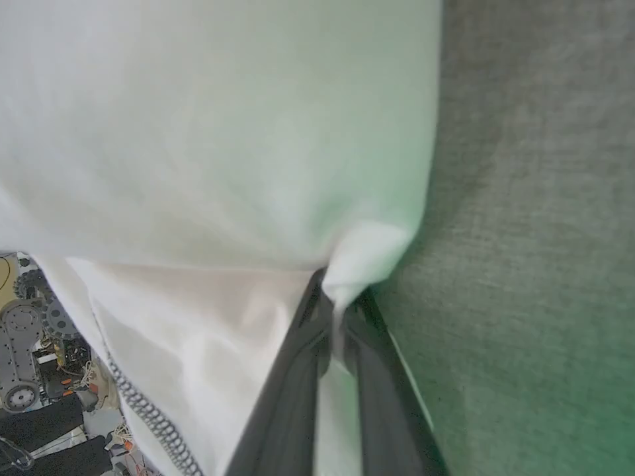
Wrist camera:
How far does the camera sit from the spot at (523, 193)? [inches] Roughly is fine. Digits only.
3
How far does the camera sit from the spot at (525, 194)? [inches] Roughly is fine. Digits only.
3
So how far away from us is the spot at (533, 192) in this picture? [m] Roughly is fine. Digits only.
0.07
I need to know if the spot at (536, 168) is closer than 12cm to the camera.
yes
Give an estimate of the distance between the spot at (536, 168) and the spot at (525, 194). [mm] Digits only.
6
